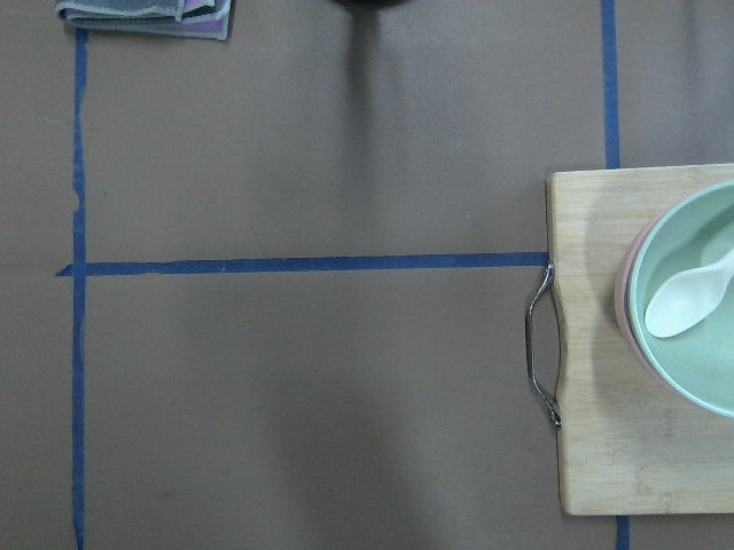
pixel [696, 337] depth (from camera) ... 13.5 inches
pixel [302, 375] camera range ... 15.6 inches
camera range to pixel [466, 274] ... 15.4 inches
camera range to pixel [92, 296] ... 16.1 inches
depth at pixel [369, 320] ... 15.5 inches
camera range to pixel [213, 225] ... 15.9 inches
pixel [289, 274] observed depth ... 15.7 inches
